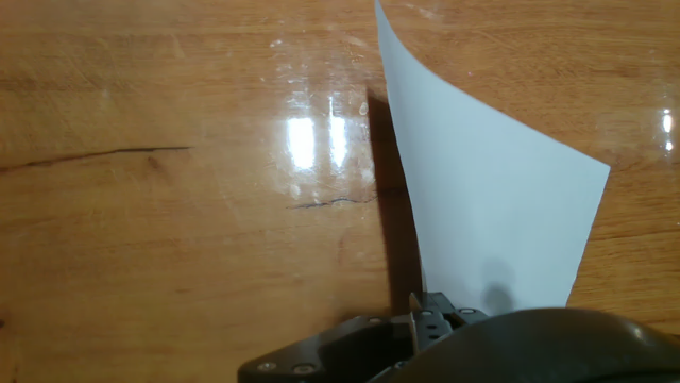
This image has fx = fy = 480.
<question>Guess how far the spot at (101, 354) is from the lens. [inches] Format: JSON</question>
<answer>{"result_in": 16.6}</answer>
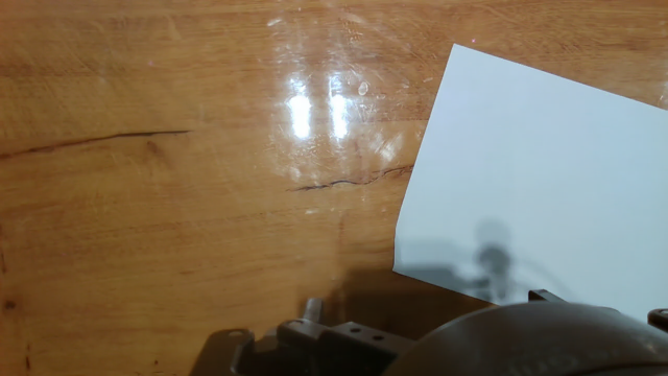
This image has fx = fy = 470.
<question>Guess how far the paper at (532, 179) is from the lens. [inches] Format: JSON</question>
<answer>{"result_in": 16.7}</answer>
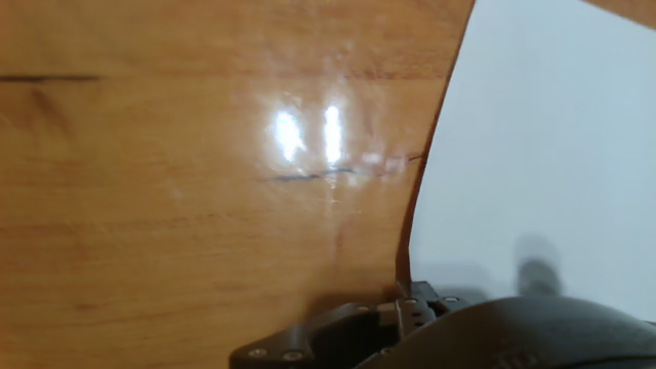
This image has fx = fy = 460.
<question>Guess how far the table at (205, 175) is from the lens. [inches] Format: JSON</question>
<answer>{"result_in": 10.3}</answer>
